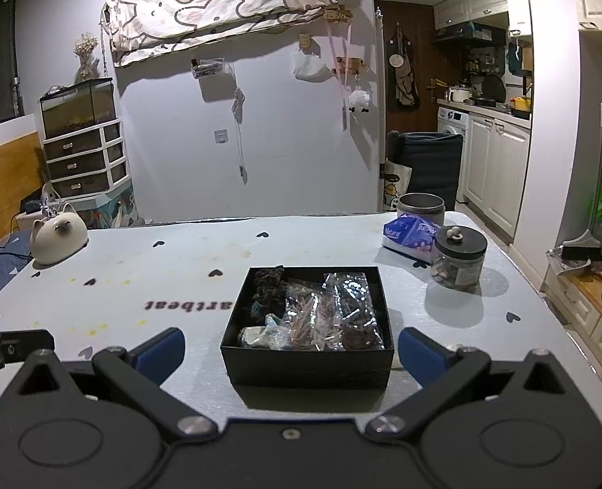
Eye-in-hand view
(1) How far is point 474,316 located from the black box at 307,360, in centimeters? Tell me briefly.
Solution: Just about 29.4 centimetres.
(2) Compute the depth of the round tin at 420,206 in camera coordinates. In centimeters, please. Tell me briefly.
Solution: 74.6 centimetres.
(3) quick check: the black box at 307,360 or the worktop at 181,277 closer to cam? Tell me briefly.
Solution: The black box is in front.
